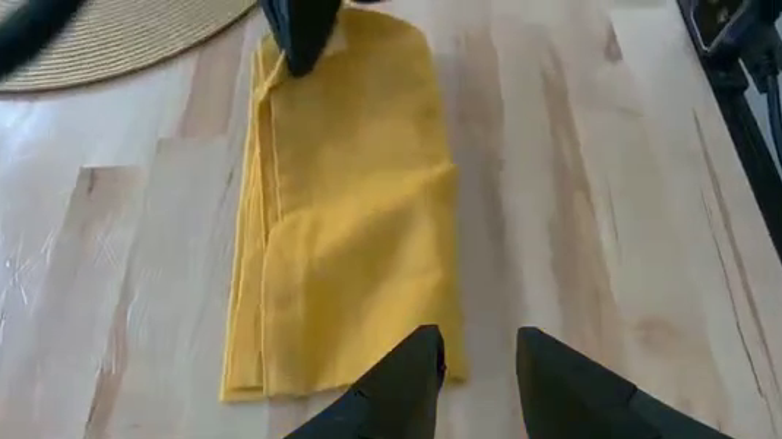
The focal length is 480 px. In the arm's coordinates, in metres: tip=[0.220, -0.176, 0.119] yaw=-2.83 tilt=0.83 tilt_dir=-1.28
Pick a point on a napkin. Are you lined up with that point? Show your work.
Napkin: pixel (348, 220)
Going straight down, the gripper lands at: (446, 434)
Error right in the image: about -0.053 m
Error up in the image: about 0.110 m
Image right, in the arm's axes = (cos(yaw), sin(yaw)) = (cos(-2.83), sin(-2.83)) = (-0.952, -0.307)
Image up, in the arm's axes = (-sin(yaw), cos(yaw)) = (0.307, -0.952)
Move = error right * image right + error up * image up = -0.053 * (-0.952, -0.307) + 0.110 * (0.307, -0.952) = (0.084, -0.088) m
Target = tip + move = (0.220, -0.176) + (0.084, -0.088) = (0.304, -0.264) m
Length of the move = sqrt(0.084^2 + (-0.088)^2) = 0.122 m
Lined up (within 0.02 m)? 0.122 >= 0.02, so no
